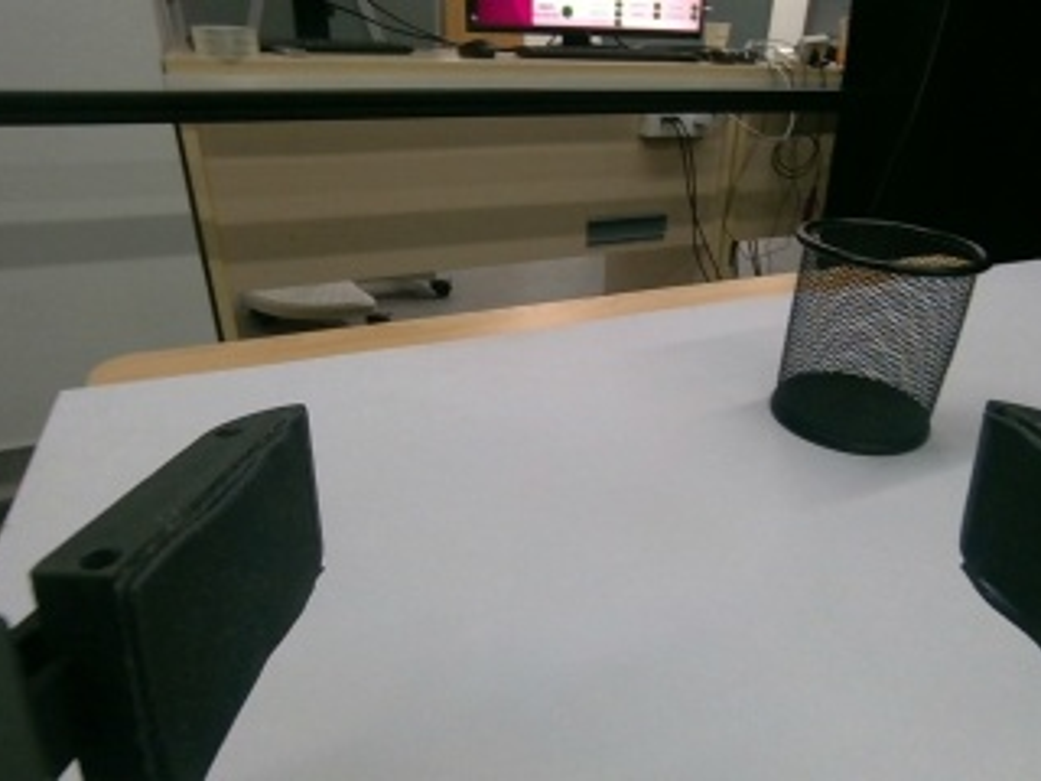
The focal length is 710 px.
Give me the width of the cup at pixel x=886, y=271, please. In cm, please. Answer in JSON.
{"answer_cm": 7.8}
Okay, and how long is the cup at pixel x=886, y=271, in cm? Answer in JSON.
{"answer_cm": 12.6}
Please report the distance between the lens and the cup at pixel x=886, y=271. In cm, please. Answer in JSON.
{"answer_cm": 30.9}
